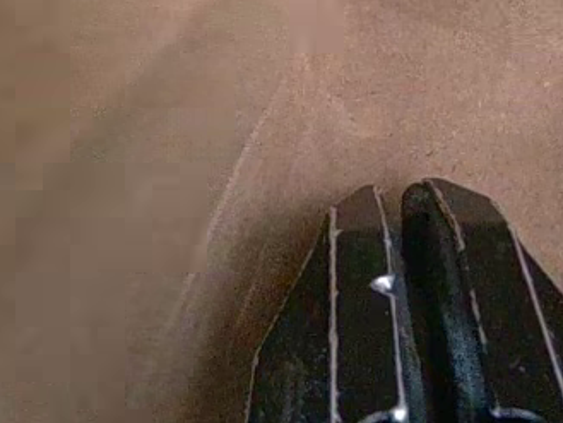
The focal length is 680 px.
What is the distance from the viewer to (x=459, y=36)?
0.353 feet

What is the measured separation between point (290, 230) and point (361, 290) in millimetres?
30

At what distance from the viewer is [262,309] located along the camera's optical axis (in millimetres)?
94

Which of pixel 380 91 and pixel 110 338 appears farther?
pixel 380 91

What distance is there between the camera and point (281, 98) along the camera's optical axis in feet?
0.320

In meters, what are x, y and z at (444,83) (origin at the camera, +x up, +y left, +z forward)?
(0.021, -0.026, 0.106)

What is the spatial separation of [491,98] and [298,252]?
1.54 inches

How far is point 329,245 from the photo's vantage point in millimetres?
74

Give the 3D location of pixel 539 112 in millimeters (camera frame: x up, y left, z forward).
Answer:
(15, -41, 102)

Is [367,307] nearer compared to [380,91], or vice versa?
[367,307]

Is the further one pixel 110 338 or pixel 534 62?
pixel 534 62

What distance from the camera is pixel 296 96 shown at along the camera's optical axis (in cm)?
10.0

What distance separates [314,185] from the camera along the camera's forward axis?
0.101 meters

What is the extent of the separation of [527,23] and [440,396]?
6.4 cm

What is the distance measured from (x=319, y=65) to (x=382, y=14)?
0.62 inches

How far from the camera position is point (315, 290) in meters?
0.073

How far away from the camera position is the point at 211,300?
84 mm

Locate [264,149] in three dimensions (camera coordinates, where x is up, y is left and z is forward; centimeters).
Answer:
(0.9, 0.2, 9.4)

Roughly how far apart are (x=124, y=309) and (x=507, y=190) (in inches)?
2.36

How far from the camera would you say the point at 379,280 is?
0.070 meters

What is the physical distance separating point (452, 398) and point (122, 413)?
3.4 cm
